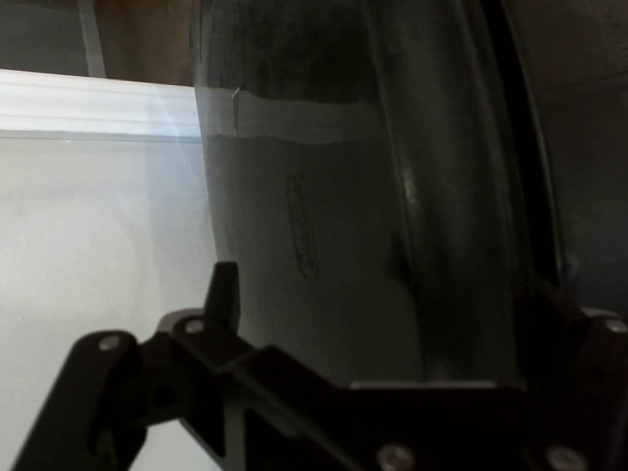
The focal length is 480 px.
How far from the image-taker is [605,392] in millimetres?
91

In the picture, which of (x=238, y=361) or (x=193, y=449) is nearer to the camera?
(x=238, y=361)

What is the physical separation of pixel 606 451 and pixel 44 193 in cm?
41.4

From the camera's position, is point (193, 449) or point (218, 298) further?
point (193, 449)

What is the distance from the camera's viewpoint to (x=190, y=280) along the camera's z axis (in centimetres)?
43.9

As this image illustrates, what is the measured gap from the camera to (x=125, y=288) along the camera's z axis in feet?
1.324

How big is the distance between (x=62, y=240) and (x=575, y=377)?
387 millimetres

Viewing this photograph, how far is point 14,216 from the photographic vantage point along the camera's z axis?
366 millimetres

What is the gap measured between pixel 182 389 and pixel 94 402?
2.9cm

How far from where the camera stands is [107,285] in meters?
0.395

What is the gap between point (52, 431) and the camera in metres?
0.079

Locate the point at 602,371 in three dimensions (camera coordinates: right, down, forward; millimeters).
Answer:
(55, 26, 96)

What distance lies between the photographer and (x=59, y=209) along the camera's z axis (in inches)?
15.28

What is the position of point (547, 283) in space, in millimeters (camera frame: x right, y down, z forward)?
(66, 14, 141)

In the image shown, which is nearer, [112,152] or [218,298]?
[218,298]

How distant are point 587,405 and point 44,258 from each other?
1.275ft

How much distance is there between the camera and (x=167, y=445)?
0.396m

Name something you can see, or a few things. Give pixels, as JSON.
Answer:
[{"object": "lid", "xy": [311, 196]}]
